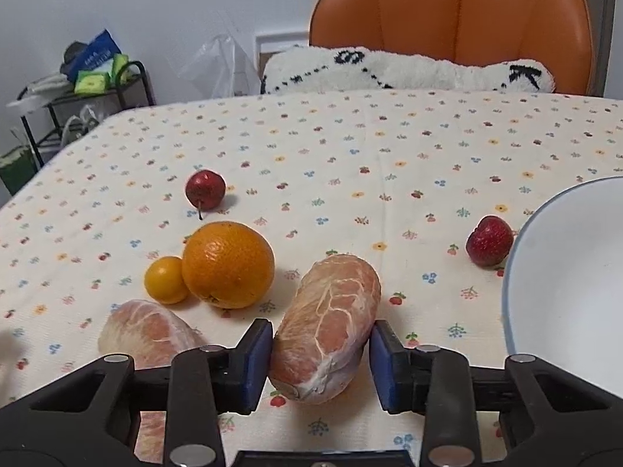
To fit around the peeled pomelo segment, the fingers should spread 1.1 inches.
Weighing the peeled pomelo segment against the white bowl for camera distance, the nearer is the peeled pomelo segment.
